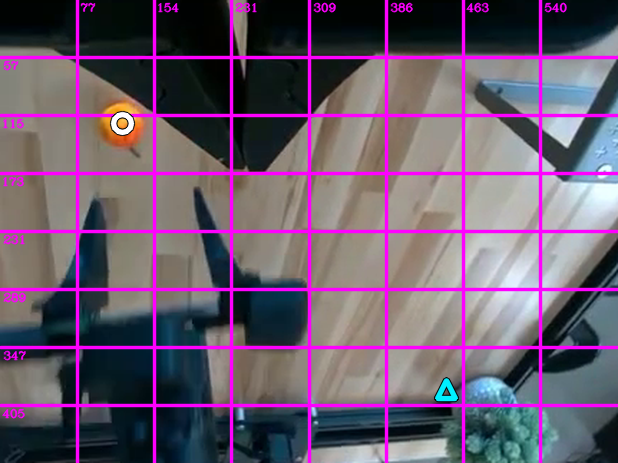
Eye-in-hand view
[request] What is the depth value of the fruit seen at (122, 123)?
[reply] About 33.3 cm.
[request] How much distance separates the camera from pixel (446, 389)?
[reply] About 74.4 cm.
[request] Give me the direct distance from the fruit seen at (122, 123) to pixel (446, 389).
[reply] About 63.4 cm.
